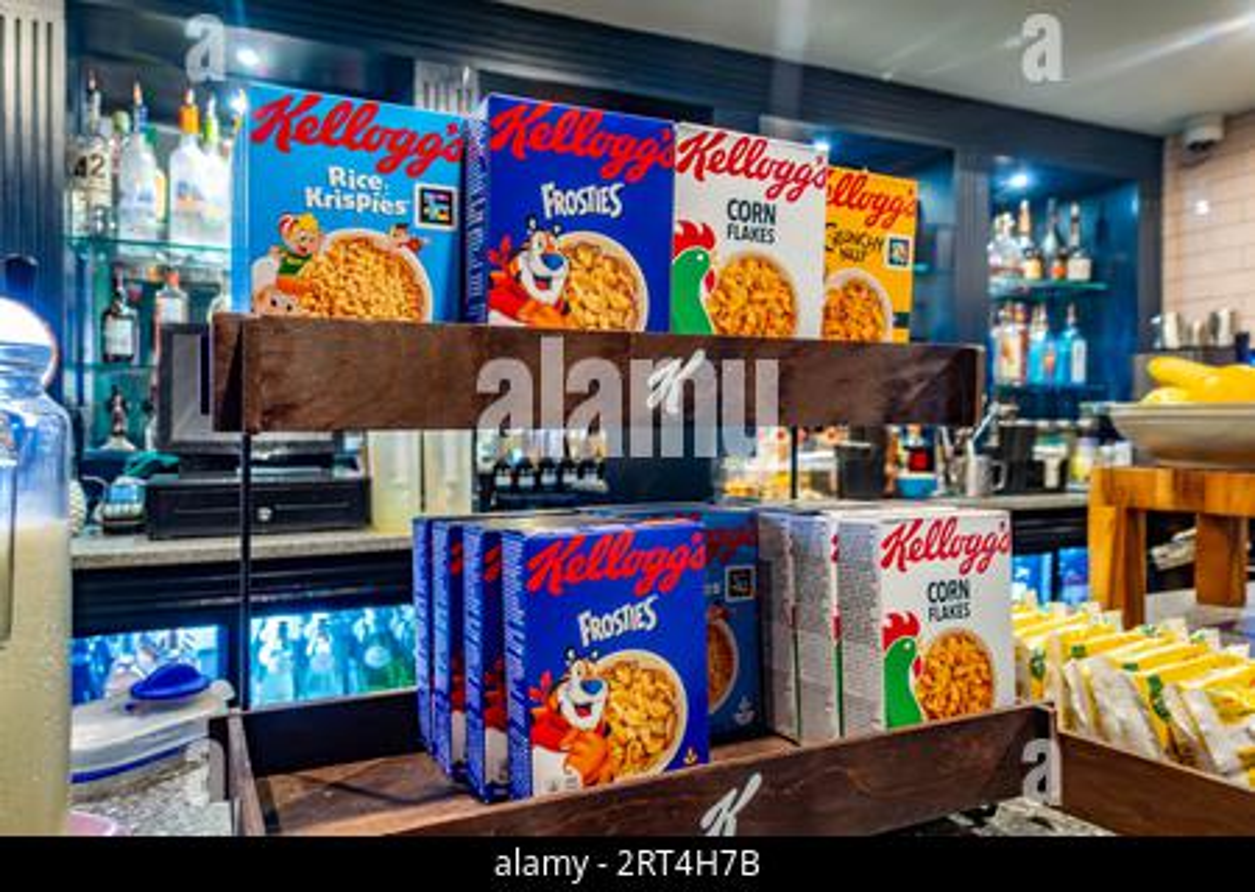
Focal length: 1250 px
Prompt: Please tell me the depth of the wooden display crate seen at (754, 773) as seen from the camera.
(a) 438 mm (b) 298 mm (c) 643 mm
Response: c

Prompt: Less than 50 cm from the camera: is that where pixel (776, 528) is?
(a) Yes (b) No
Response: b

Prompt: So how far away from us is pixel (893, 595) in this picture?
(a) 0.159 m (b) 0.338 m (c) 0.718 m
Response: c

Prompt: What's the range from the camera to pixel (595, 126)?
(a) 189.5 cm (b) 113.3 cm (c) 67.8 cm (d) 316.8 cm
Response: c

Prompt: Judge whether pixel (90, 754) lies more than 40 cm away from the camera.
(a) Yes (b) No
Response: a

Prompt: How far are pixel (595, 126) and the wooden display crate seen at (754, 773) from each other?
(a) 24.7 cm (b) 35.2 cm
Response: b

